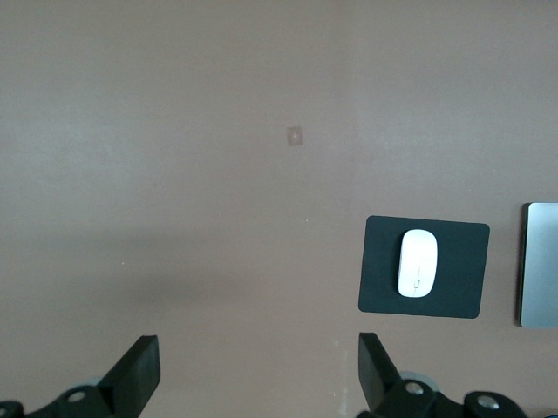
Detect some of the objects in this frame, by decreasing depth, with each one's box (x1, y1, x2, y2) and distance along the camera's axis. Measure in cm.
- black mouse pad: [358, 216, 489, 319]; 56.7 cm
- silver laptop: [521, 203, 558, 328]; 56.4 cm
- white computer mouse: [398, 229, 438, 298]; 53.9 cm

